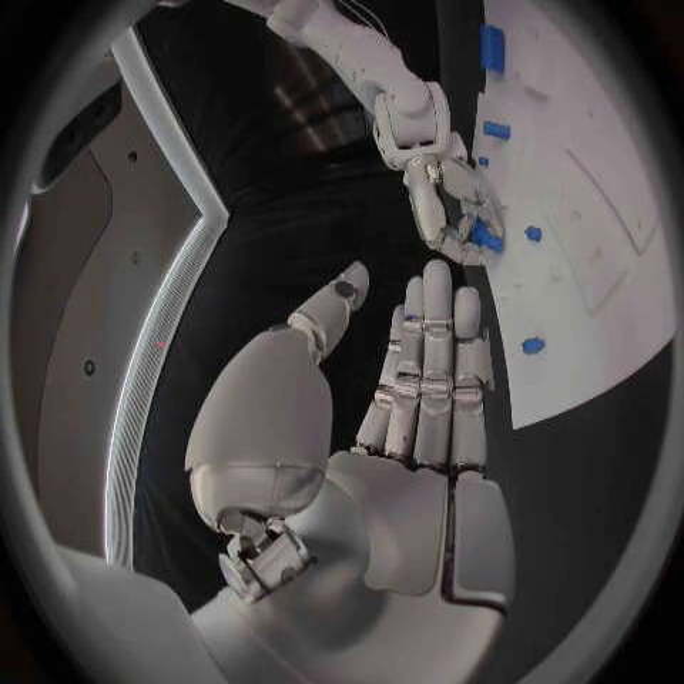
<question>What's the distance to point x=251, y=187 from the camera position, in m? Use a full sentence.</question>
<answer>The distance from the camera to point x=251, y=187 is 1.348m.</answer>
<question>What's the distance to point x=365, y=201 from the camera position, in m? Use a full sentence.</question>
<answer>The distance from the camera to point x=365, y=201 is 1.075m.</answer>
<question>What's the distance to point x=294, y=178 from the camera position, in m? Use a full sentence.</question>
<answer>The distance from the camera to point x=294, y=178 is 1.276m.</answer>
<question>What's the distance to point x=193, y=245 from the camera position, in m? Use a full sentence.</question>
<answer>The distance from the camera to point x=193, y=245 is 1.266m.</answer>
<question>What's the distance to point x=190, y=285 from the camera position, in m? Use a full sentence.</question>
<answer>The distance from the camera to point x=190, y=285 is 1.278m.</answer>
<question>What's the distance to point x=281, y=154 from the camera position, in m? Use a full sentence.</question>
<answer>The distance from the camera to point x=281, y=154 is 1.126m.</answer>
